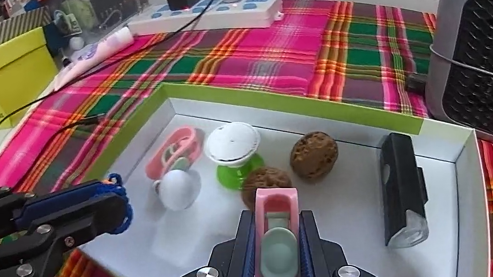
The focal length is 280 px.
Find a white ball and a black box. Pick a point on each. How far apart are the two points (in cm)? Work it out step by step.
White ball: pixel (178, 190), depth ≈ 16.5 cm
Black box: pixel (404, 192), depth ≈ 13.7 cm
Difference in the image plane ≈ 12.8 cm
Depth difference = 16.5 - 13.7 = 2.8 cm
Total distance = sqrt(difference in the image plane^2 + depth difference^2) = sqrt(12.8^2 + 2.8^2) = 13.1 cm
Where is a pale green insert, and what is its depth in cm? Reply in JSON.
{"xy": [277, 245], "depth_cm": 10.2}
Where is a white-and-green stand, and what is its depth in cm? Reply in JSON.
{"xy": [235, 151], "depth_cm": 16.3}
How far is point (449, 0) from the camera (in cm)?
13.9
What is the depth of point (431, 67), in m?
0.18
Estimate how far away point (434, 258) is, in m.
0.13
